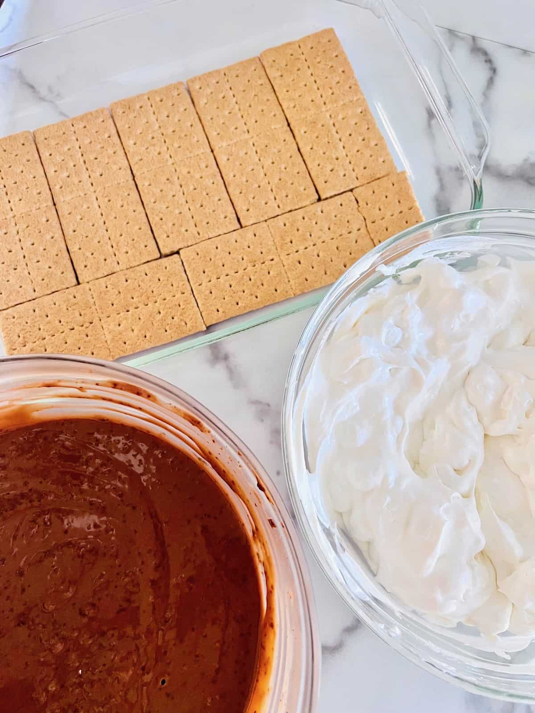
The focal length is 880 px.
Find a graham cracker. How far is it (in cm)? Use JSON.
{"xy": [252, 141], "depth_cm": 68.2}
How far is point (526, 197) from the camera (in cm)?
69.2
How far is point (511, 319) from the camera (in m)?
0.61
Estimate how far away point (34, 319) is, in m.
0.66
